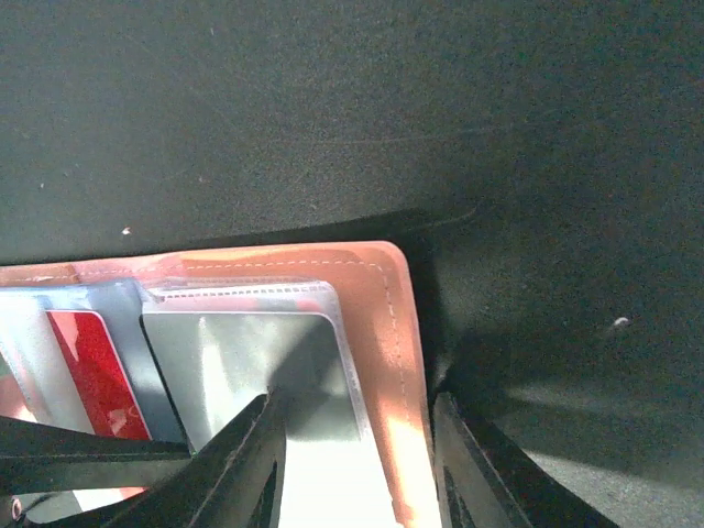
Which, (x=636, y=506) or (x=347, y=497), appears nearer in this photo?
(x=636, y=506)

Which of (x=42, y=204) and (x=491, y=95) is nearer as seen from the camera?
(x=491, y=95)

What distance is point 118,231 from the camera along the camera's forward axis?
11.7 cm

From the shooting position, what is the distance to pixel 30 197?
127 millimetres

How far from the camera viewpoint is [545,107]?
68 millimetres

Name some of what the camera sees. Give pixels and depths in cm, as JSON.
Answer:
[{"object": "dark worktop", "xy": [329, 111], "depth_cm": 8.2}]

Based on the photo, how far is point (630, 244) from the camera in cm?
7.0

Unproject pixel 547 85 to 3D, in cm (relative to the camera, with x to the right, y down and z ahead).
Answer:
(3.1, -2.8, 6.6)

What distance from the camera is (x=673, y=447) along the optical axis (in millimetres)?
79

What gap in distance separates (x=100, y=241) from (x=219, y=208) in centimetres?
4.6

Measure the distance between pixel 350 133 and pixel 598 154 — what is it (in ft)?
0.139

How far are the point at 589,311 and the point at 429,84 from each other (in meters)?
0.049

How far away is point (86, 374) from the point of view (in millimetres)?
126

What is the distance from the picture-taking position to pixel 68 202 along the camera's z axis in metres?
0.121

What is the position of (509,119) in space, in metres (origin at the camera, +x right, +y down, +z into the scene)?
(0.027, -0.024, 0.070)

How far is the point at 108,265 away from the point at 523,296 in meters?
0.107

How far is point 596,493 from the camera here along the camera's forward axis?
0.088 metres

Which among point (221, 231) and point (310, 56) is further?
point (221, 231)
